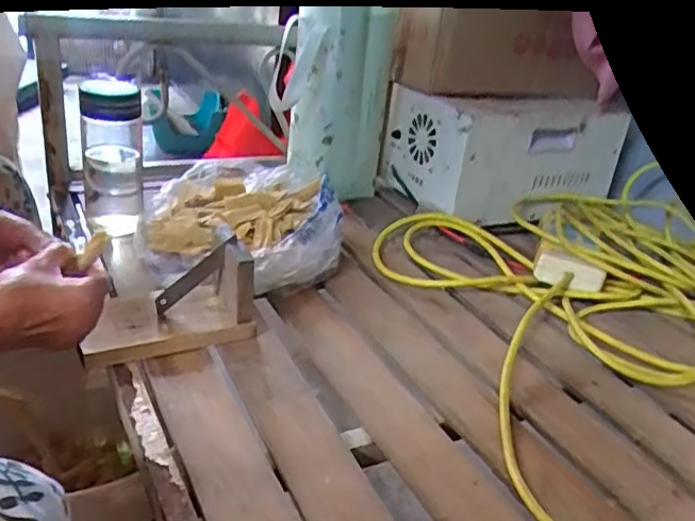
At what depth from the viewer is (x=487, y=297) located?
2.551 feet

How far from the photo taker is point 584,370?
0.670m

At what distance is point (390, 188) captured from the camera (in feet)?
3.517

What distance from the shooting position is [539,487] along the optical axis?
1.687 ft

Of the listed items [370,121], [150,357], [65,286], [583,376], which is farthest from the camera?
[370,121]

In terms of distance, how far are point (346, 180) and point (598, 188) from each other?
0.396 meters

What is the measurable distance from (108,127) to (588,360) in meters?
0.596

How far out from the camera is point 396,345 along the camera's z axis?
26.07 inches

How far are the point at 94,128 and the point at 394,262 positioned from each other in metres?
0.403

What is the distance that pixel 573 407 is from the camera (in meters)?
0.618

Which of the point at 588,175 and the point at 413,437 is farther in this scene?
the point at 588,175

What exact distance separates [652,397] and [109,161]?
2.179 ft

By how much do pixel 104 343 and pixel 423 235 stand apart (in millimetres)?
489

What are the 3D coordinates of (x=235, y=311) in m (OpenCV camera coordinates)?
(-0.106, 0.048, 0.621)

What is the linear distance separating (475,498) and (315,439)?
0.131 metres

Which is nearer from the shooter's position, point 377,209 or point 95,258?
point 95,258

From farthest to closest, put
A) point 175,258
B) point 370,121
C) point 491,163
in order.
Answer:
point 370,121, point 491,163, point 175,258

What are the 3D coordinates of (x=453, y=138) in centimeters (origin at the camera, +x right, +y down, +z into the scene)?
(14.8, -16.9, 91.1)

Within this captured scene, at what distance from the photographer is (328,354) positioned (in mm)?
637

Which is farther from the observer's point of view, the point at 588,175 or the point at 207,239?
the point at 588,175

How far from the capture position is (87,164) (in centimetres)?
82.8

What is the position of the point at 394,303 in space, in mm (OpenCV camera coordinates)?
(53, 49, 741)

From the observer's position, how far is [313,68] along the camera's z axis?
0.920 m
